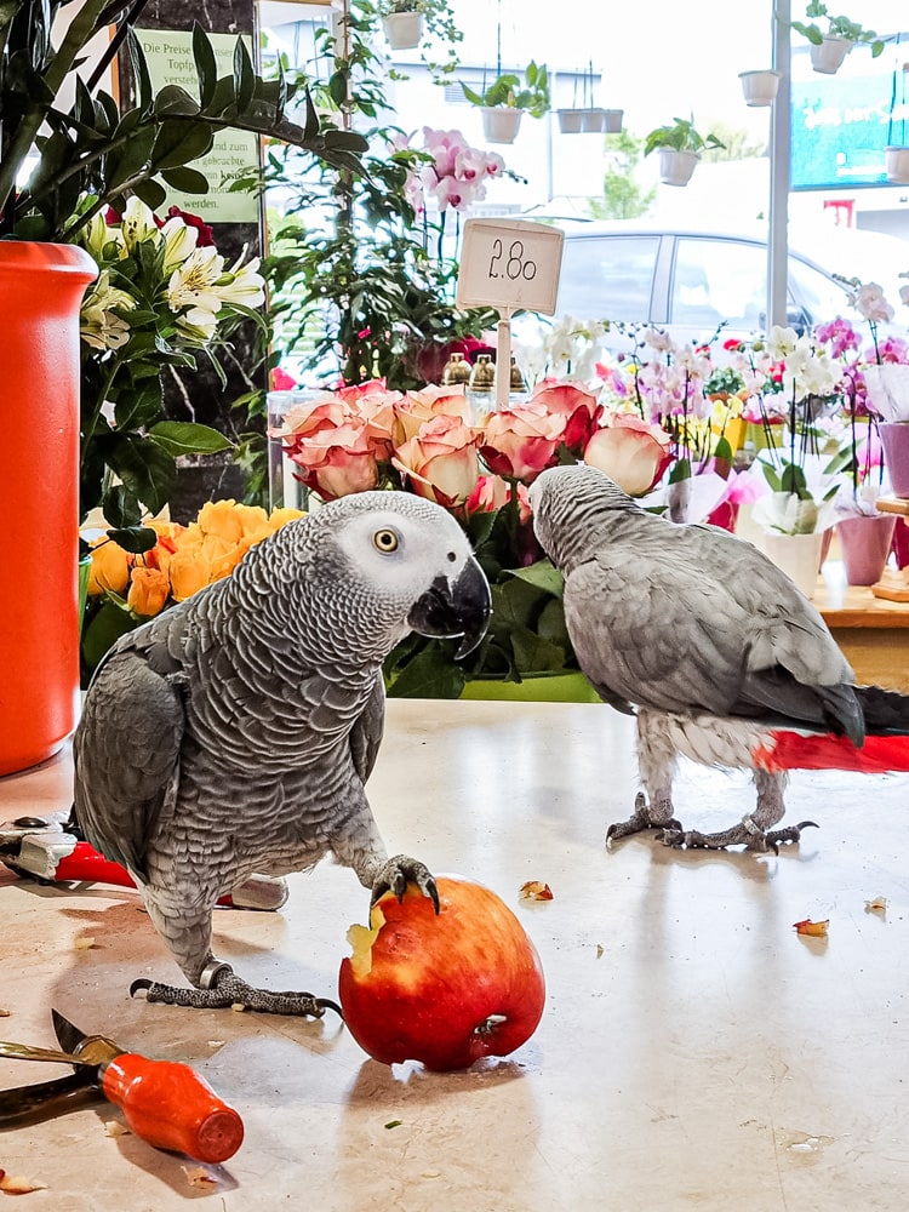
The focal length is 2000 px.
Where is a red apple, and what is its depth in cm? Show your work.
Pixel: (442, 977)
Edges: (338, 987), (542, 970)
Span in pixels = sqrt((542 - 338)^2 + (987 - 970)^2) = 205 px
Physical span ≈ 8.4 cm
Distance = focal length * physical span / span in pixels = 2000 * 8.4 / 205 = 82.0 cm
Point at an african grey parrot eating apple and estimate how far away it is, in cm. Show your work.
Pixel: (267, 721)
Edges: (136, 987), (405, 496)
Span in pixels = sqrt((405 - 136)^2 + (987 - 496)^2) = 560 px
Physical span ≈ 24.3 cm
Distance = focal length * physical span / span in pixels = 2000 * 24.3 / 560 = 86.8 cm
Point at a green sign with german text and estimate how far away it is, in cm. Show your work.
Pixel: (226, 143)
Edges: (175, 32), (235, 221)
Span in pixels = sqrt((235 - 175)^2 + (221 - 32)^2) = 198 px
Physical span ≈ 24.3 cm
Distance = focal length * physical span / span in pixels = 2000 * 24.3 / 198 = 245.5 cm
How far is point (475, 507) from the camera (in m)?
1.453
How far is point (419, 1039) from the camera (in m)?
0.820
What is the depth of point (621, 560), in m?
1.098
